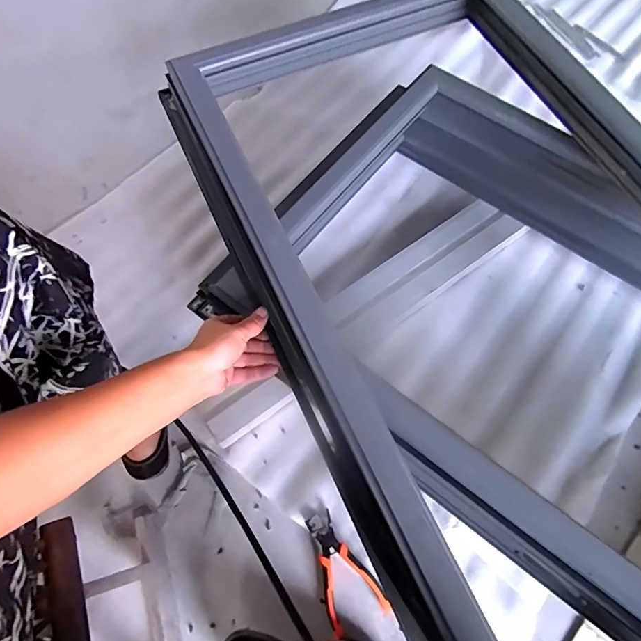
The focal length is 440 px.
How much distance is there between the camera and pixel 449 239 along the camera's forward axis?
33.55 inches

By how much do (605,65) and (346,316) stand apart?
986 mm

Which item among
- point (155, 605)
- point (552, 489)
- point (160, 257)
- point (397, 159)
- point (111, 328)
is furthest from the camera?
point (397, 159)

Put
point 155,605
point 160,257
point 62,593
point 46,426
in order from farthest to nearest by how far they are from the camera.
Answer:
point 160,257 > point 155,605 > point 62,593 > point 46,426

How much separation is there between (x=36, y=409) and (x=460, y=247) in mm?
733

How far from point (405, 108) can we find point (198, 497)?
698mm

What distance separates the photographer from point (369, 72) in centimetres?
110.6

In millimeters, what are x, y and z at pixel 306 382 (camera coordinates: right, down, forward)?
(-16, 72, 508)

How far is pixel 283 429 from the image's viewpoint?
76.3 cm

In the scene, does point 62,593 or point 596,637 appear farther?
point 596,637

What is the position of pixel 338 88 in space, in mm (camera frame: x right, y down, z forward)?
(44, -563, 1078)

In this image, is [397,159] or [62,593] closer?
[62,593]

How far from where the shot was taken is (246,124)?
3.373ft

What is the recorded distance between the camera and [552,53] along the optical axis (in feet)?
2.40

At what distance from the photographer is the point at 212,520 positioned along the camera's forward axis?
0.71 meters

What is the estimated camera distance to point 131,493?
72.8cm

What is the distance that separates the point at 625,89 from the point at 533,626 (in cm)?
116.9

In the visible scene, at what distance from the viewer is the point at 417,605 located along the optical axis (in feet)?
1.35

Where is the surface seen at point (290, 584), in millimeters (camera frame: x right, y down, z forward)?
(-46, 403, 665)

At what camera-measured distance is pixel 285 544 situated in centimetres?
69.0

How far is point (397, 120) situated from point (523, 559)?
615 millimetres

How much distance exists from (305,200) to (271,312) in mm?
191

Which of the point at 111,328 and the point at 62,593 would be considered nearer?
the point at 62,593
